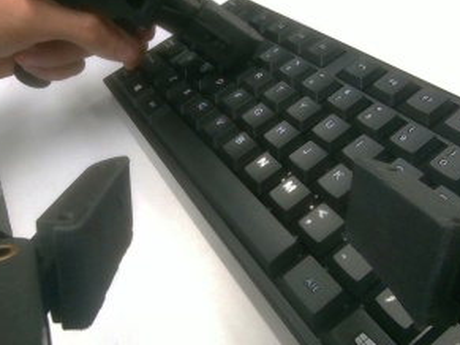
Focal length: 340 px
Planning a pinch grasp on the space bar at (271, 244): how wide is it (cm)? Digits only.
1.7
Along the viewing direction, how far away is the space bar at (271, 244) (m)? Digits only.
0.139
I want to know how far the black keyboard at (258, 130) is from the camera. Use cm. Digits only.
17.9
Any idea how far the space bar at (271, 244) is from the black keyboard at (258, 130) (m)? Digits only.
0.063
